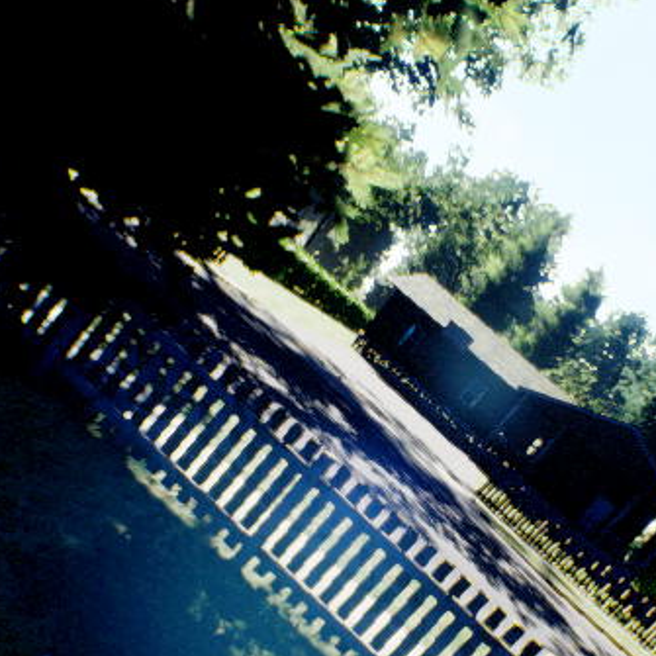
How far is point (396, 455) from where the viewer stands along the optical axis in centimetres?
1608

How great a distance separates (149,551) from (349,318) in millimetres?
53988

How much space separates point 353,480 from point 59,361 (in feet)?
19.4

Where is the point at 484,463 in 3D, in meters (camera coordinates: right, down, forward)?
(9.61, 8.30, 36.74)

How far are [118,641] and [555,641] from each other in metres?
9.87

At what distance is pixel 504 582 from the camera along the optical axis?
11.9m

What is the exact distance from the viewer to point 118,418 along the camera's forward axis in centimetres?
588

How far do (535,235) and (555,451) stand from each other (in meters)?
41.4

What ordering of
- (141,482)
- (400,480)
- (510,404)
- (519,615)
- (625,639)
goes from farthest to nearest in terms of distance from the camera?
(510,404), (625,639), (400,480), (519,615), (141,482)

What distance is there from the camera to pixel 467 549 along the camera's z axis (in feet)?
40.2

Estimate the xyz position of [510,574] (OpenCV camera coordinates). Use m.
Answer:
(4.10, 5.58, 13.06)

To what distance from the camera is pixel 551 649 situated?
32.7ft

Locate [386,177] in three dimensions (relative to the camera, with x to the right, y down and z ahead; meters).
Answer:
(0.64, -1.47, 6.68)

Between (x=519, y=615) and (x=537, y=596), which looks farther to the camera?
(x=537, y=596)

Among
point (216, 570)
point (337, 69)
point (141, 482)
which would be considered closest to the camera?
point (216, 570)

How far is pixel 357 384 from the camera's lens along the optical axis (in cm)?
2381

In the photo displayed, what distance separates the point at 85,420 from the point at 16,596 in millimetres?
2587

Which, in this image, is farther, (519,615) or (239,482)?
(519,615)

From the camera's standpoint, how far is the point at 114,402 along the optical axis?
658 centimetres

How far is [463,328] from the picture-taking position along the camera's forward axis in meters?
38.2

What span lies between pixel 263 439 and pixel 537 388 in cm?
3428

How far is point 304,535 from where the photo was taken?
676cm

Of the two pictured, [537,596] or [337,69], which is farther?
[537,596]
